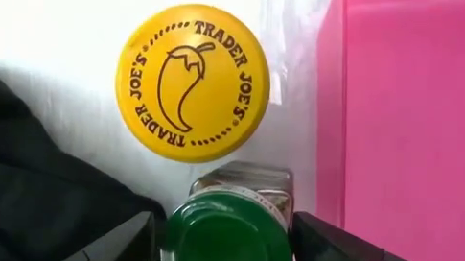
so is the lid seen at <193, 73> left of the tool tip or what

Yep.

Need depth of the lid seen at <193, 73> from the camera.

10 cm.

